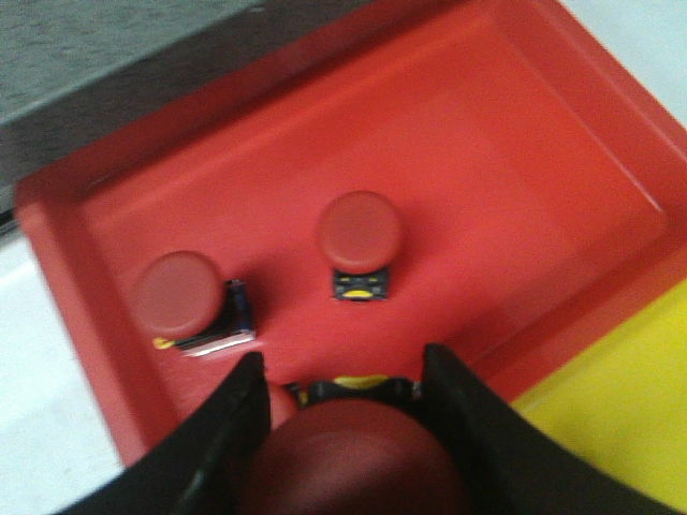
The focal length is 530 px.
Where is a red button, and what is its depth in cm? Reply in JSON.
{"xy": [359, 231], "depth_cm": 23.5}
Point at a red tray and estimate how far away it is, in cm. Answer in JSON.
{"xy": [530, 166], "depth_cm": 31.9}
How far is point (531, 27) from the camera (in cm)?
33.6
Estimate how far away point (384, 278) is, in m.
0.265
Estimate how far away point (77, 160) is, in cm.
29.8
